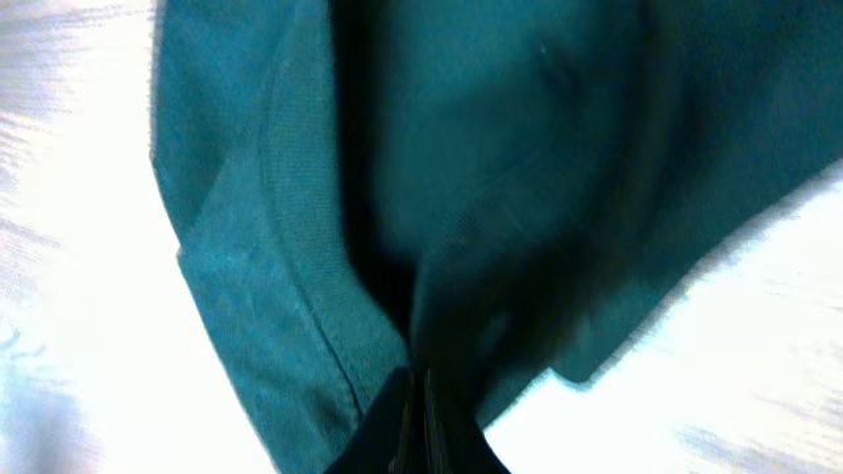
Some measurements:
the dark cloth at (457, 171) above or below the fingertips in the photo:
above
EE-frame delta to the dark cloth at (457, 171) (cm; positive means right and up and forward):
[+2, +2, +9]
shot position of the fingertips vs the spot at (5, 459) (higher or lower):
higher
